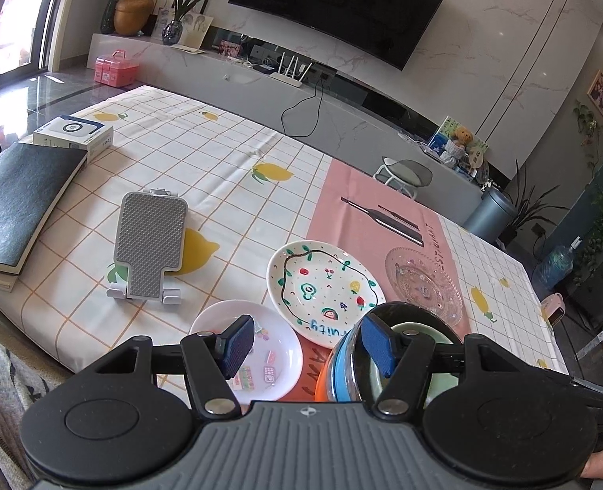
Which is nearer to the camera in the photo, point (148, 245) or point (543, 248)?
point (148, 245)

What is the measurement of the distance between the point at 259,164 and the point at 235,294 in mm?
271

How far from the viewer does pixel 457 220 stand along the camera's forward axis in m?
1.835

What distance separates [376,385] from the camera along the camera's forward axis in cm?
15.5

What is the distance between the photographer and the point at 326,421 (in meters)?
0.054

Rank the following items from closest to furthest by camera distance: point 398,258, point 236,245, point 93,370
point 93,370, point 236,245, point 398,258

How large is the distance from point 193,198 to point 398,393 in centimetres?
35.2

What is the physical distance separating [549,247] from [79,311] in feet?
10.107

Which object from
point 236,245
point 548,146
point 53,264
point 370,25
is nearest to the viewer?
point 53,264

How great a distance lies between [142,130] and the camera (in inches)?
17.05

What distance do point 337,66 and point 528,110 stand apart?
4.647ft

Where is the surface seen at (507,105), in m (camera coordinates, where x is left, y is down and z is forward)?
(-1.435, -0.985, 1.521)

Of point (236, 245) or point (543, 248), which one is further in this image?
point (543, 248)

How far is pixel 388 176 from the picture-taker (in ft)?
5.294

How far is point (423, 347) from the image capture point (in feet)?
0.286

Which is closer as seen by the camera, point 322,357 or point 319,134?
point 322,357

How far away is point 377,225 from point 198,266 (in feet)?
1.051

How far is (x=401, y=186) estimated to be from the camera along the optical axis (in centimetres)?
155.8

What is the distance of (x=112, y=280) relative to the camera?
0.761 ft

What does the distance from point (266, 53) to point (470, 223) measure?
1.764 meters

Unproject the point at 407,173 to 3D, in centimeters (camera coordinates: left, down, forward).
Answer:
(-56.1, -38.4, 146.8)

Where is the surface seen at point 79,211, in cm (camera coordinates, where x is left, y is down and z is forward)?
(25.3, -3.9, 26.5)

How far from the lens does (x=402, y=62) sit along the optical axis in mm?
1483
